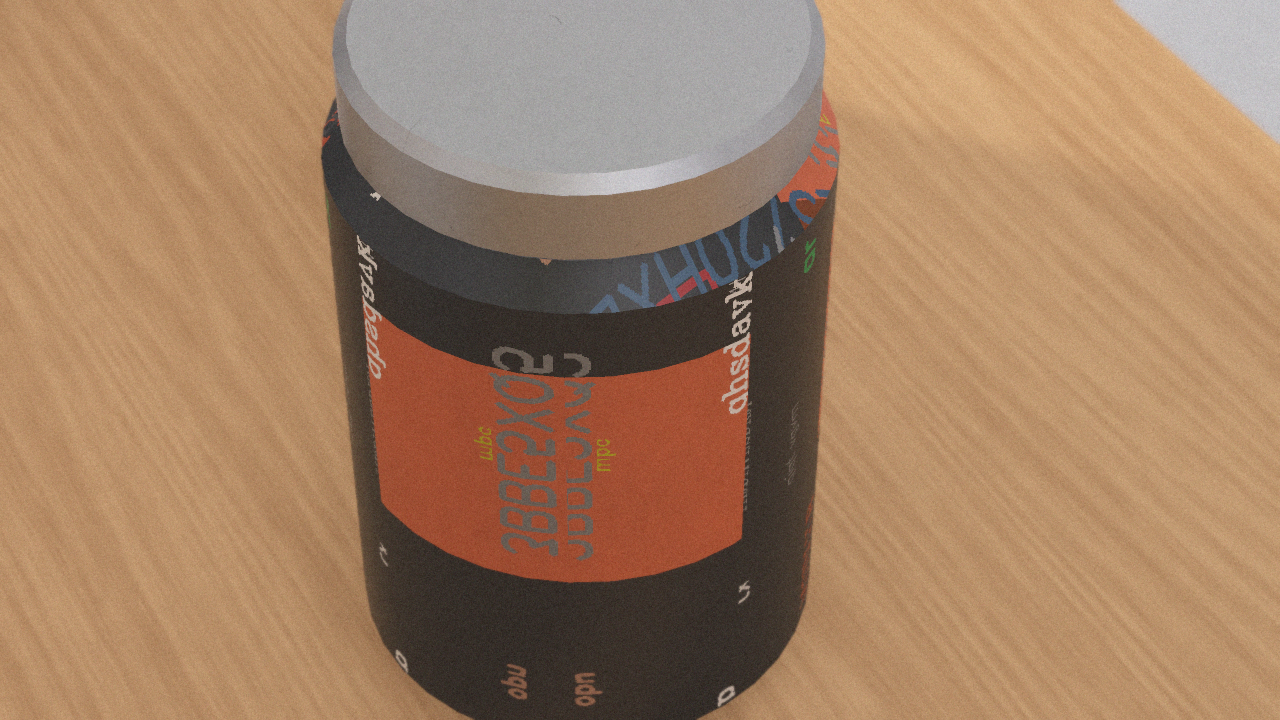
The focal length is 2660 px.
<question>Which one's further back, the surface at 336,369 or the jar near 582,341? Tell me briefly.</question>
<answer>The surface at 336,369, I'd say.</answer>
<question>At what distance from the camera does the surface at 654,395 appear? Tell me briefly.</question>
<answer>It's roughly 365 mm from the lens.</answer>
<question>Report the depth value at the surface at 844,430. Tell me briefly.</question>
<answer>Close to 473 mm.</answer>
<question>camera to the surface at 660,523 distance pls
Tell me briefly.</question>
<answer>About 383 mm from the camera.</answer>
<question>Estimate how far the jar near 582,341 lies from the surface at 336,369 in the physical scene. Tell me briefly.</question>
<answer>Estimated: 137 mm.</answer>
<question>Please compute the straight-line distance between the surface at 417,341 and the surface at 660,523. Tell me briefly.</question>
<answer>My estimate is 46 mm.</answer>
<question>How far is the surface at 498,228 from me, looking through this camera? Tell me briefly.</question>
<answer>About 347 mm.</answer>
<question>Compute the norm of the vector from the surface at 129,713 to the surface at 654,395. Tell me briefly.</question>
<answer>About 117 mm apart.</answer>
